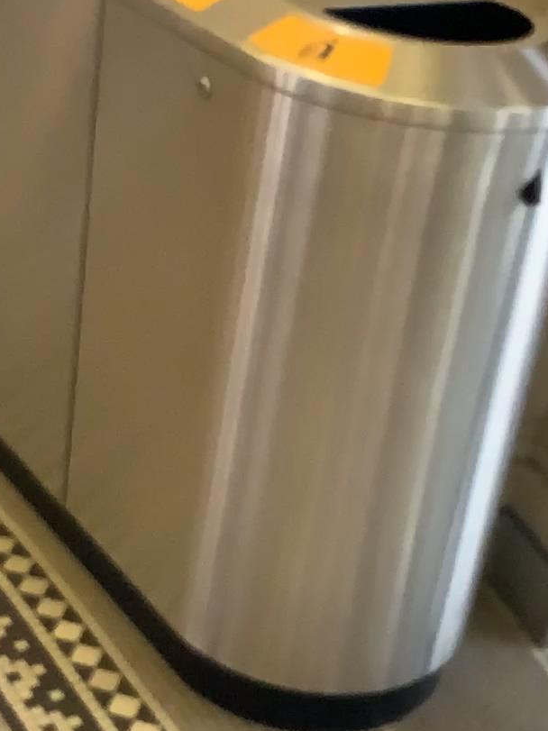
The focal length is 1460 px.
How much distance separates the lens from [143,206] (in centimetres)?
204

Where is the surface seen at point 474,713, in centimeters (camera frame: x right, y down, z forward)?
(31, 55, 228)

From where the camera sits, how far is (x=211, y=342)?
1924 millimetres

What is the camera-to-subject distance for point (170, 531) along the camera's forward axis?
6.96 ft

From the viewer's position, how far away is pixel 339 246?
1784mm

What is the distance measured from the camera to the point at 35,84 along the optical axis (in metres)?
2.21

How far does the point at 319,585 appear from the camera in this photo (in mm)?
2013

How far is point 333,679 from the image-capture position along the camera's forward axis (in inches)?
82.8

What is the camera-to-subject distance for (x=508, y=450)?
8.34ft

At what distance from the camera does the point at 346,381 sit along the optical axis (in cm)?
186
